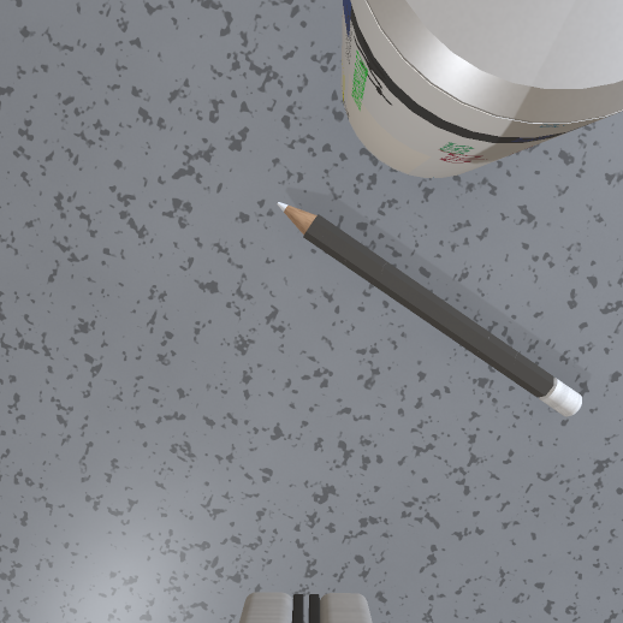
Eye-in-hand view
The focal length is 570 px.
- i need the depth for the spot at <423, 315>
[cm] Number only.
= 20.5
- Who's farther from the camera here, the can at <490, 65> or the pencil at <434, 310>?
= pencil
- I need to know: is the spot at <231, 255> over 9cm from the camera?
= Yes.
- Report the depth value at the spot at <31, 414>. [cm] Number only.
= 22.7
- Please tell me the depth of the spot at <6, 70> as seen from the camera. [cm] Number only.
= 20.6
